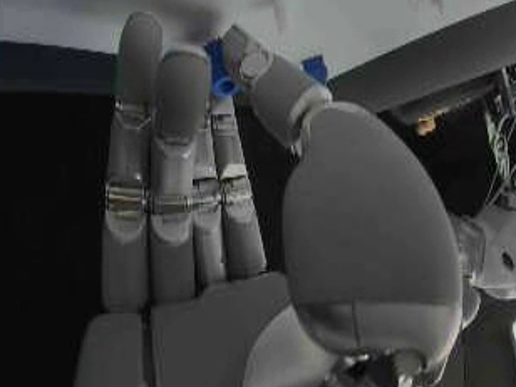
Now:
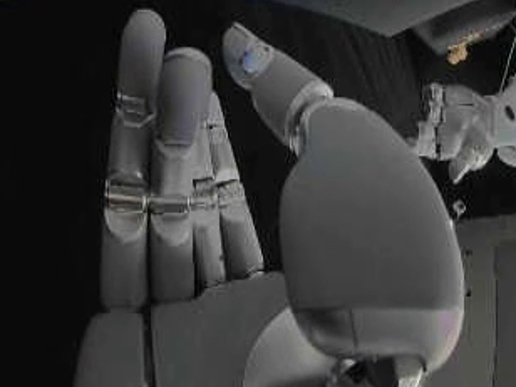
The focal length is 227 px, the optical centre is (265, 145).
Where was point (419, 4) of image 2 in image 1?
[393, 93]
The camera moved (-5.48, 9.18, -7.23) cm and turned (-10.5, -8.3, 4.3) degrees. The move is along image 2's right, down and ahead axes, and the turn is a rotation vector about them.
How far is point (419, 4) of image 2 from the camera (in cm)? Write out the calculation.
Match in image 1: (393, 93)
Lens distortion: too large to triangulate
Estimated depth ~ 43.6 cm
